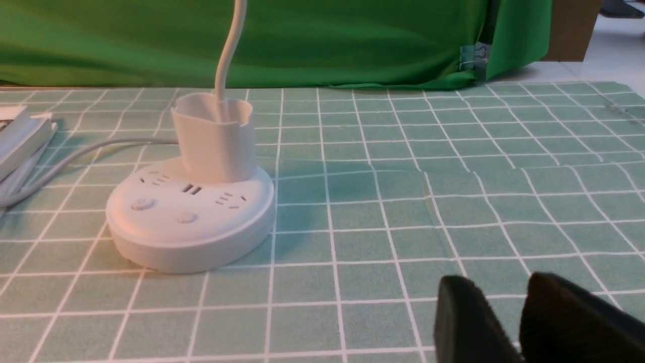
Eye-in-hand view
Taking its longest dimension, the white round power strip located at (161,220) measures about 130 millimeters.
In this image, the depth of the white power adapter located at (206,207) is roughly 359 millimeters.
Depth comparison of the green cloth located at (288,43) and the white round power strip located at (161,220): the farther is the green cloth.
